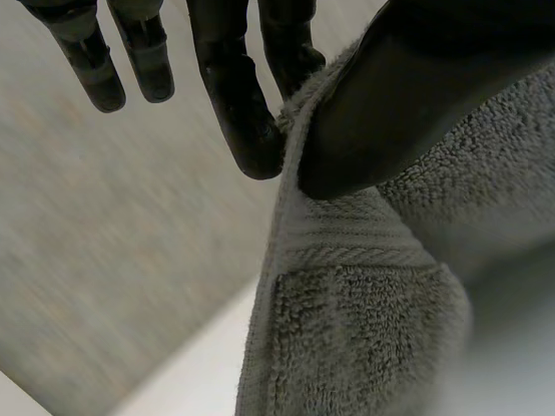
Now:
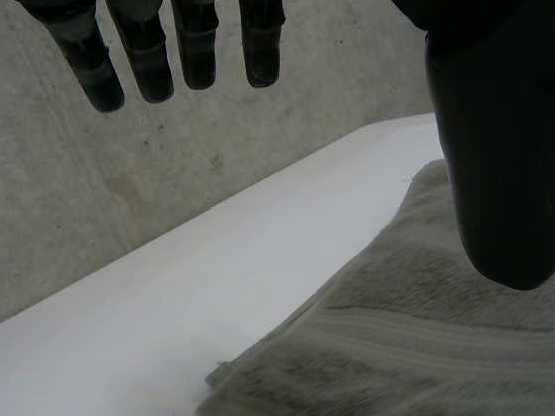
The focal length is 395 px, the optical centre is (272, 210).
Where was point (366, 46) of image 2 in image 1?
out of view
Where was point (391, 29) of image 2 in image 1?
out of view
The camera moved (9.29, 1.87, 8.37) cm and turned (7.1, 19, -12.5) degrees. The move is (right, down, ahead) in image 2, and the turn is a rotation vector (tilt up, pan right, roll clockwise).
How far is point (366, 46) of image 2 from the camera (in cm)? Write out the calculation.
In image 1: out of view, so can't triangulate
Depth ≈ 98.6 cm
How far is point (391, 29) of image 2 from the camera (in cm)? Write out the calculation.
In image 1: out of view, so can't triangulate
Depth ≈ 104.1 cm
